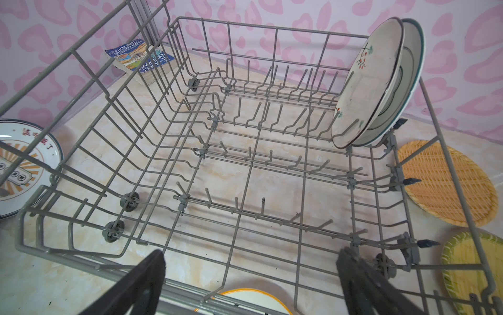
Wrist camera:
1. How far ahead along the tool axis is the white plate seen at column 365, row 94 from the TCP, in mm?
259 mm more.
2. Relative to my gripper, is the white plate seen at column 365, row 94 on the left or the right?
Right.
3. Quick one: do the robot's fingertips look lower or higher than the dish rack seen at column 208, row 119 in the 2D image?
In the 2D image, the robot's fingertips appear lower than the dish rack seen at column 208, row 119.
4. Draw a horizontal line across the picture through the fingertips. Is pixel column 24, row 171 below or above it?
In the picture, pixel column 24, row 171 is above the fingertips.
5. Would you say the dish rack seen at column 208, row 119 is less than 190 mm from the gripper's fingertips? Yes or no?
No.
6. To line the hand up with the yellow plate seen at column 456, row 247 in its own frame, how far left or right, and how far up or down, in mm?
You'd move 355 mm to the right and 174 mm down.
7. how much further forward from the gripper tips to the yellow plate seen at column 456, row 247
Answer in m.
Approx. 0.138 m.
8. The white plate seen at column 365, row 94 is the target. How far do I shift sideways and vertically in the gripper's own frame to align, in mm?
The sideways and vertical offset from the gripper's axis to the white plate seen at column 365, row 94 is 207 mm to the right and 42 mm up.
